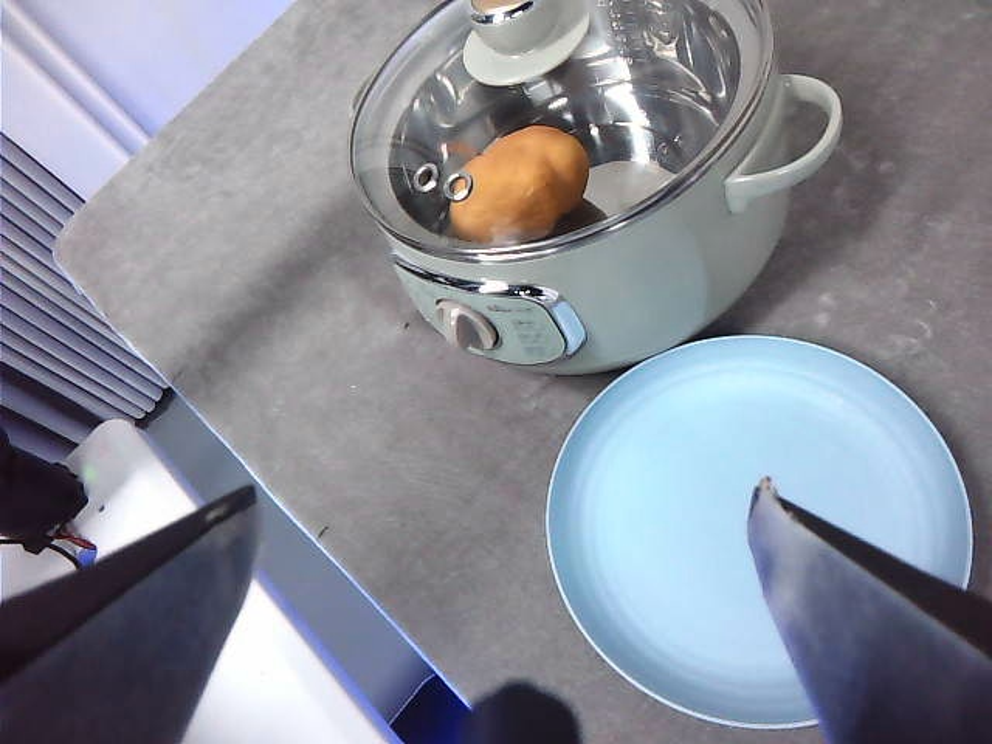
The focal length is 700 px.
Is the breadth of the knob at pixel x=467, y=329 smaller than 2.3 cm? No
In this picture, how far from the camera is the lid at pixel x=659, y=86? 44.8 cm
